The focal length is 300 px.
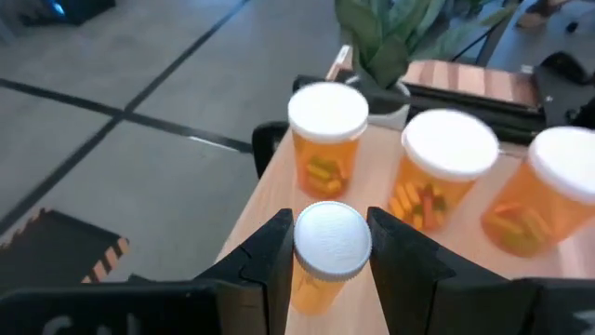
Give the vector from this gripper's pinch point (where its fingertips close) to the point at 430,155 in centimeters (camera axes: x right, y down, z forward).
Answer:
(5.3, -2.6, 3.6)

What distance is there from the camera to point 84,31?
2.490 metres

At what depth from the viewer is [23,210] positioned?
1400mm

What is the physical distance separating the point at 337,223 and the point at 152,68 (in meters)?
2.403

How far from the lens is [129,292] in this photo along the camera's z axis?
3.6 cm

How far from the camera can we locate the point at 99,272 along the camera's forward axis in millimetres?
1195

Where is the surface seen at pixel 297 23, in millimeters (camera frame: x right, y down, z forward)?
(-21, -1198, 2450)

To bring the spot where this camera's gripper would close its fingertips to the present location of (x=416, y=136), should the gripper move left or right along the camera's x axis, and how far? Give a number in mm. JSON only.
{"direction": "right", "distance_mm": 49}

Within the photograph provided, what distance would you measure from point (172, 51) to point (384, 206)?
246.1 centimetres

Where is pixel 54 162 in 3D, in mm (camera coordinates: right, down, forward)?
(-1311, -43, 1586)

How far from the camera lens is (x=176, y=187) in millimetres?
1461

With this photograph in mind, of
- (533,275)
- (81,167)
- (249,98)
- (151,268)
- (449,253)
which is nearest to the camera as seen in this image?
(449,253)

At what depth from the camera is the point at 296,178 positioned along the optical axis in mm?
218

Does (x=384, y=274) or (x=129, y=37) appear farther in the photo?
(x=129, y=37)

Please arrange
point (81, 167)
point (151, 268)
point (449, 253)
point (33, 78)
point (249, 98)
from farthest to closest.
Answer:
point (33, 78), point (249, 98), point (81, 167), point (151, 268), point (449, 253)

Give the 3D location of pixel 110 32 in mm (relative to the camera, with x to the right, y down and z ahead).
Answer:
(-1578, -1147, 2469)

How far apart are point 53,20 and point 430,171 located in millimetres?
3484

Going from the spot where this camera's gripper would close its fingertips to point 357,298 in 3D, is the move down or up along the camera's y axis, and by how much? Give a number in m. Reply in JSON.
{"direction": "down", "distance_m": 0.051}

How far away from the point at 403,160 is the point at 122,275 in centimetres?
134.9

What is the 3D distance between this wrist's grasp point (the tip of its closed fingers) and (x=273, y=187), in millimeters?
108

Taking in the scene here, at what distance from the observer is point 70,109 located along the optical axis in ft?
6.112

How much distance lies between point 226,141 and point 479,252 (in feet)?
5.129

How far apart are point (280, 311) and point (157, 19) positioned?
310.2cm

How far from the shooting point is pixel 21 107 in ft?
6.165

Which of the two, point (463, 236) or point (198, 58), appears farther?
point (198, 58)

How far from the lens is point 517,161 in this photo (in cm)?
22.3
